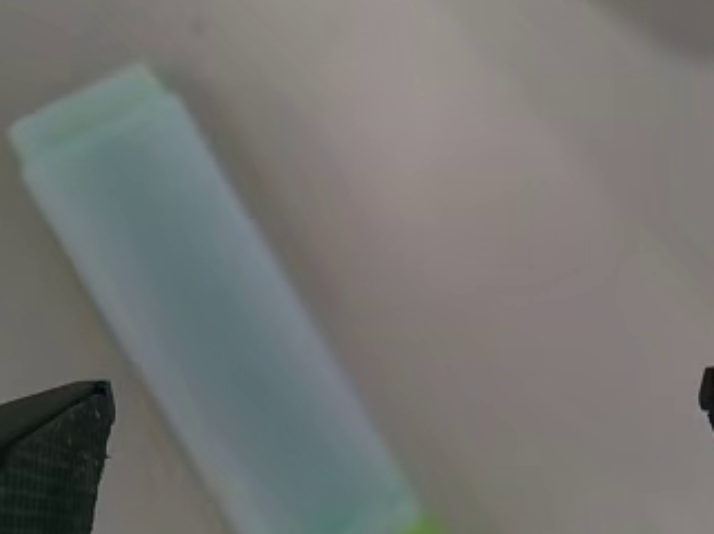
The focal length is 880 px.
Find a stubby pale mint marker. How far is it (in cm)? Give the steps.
Location: (185, 280)
Opposite edges: (197, 468), (345, 379)
Apparent size = √((345 − 197)² + (468 − 379)²) = 173 px
True size ≈ 2.9 cm
Depth = focal length × true size ÷ apparent size = 880 × 2.9 ÷ 173 = 14.8 cm
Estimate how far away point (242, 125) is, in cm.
15.2
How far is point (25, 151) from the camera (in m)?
0.138
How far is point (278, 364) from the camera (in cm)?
14.9
